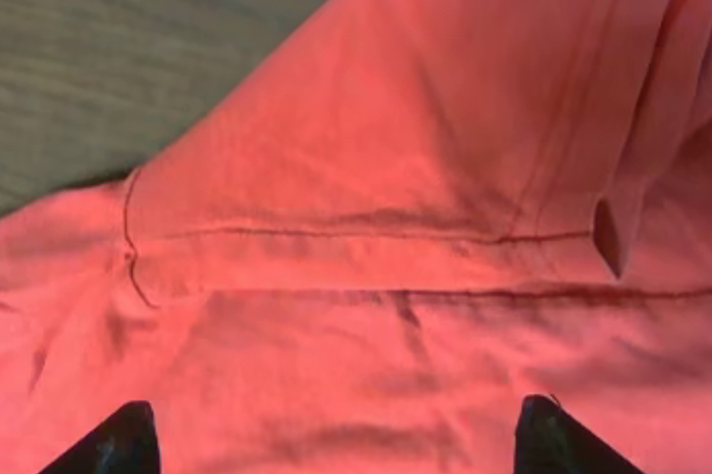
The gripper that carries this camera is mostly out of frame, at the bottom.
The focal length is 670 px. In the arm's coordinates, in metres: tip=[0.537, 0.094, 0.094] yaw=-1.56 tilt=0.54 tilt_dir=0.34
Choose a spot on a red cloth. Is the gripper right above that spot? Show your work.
Red cloth: at (461, 152)
Where the gripper would land: (396, 357)
Error right in the image: about 0.020 m
Error up in the image: about 0.057 m
Image right, in the arm's axes = (cos(yaw), sin(yaw)) = (cos(-1.56), sin(-1.56)) = (0.011, -1.000)
Image up, in the arm's axes = (-sin(yaw), cos(yaw)) = (1.000, 0.011)
Move = error right * image right + error up * image up = 0.020 * (0.011, -1.000) + 0.057 * (1.000, 0.011) = (0.057, -0.019) m
Target = tip + move = (0.537, 0.094) + (0.057, -0.019) = (0.594, 0.075) m
Distance to move = sqrt(0.057^2 + (-0.019)^2) = 0.060 m
Lined up (within 0.02 m)? 0.060 >= 0.02, so no
